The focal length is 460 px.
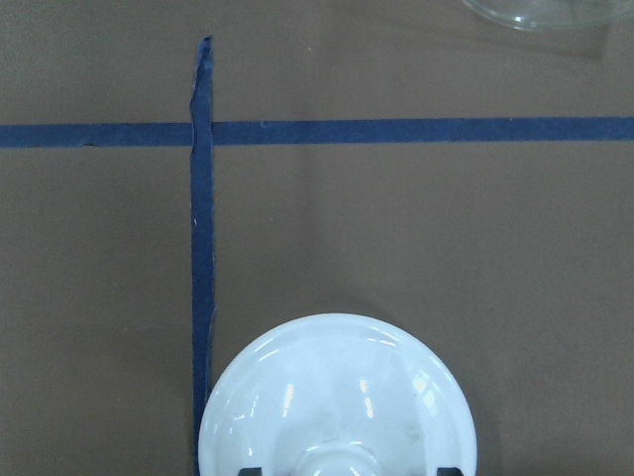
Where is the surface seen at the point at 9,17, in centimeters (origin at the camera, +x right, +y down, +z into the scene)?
(-12.9, -9.4, 19.2)

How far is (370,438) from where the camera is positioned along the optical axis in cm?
18.5

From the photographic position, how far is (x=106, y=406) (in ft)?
0.633

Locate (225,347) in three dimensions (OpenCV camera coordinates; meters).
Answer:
(-0.038, 0.044, 0.192)

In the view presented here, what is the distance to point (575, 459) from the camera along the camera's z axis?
190 mm

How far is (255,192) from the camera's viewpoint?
0.625 feet

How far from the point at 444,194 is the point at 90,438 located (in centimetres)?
17.9

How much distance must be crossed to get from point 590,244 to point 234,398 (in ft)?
0.515

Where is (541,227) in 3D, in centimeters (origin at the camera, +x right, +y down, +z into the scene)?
(9.2, -0.5, 18.9)

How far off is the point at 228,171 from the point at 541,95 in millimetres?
132

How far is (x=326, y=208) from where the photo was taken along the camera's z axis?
19.0cm

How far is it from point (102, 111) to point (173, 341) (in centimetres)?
10.0

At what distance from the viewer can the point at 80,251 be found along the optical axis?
192 mm

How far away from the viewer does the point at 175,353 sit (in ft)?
0.630

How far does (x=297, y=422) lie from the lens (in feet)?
0.607

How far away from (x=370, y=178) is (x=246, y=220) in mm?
54

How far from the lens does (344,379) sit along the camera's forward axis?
0.603 feet

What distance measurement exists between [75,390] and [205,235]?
8.5 centimetres
